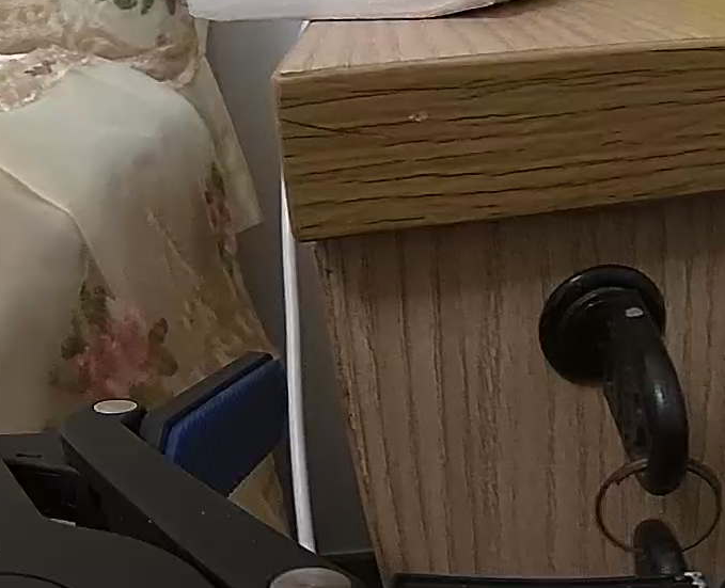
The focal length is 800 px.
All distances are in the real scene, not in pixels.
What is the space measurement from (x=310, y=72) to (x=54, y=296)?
0.142 metres

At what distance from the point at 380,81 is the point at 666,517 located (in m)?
0.110

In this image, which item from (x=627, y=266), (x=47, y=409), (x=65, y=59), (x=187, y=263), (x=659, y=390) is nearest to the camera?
(x=659, y=390)

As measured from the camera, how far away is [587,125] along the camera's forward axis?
111 millimetres

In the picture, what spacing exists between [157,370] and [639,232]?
0.188 m

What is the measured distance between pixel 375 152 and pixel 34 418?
0.446 feet

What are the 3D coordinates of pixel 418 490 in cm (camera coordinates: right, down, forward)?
(0.9, 3.8, 15.0)

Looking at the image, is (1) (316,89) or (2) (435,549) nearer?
(1) (316,89)

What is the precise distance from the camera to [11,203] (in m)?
0.222

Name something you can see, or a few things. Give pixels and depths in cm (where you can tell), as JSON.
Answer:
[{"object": "white charger cable", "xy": [293, 355]}, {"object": "black key", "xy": [657, 551], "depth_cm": 11.6}]

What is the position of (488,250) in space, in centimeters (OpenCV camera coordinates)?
(2.0, -0.7, 12.9)

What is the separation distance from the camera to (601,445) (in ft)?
0.483

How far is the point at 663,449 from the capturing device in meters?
0.103

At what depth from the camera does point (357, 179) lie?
0.115m

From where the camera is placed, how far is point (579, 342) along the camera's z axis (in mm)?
133

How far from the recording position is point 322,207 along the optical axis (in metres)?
0.117

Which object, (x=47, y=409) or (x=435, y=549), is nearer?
(x=435, y=549)

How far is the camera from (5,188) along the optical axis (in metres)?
0.226
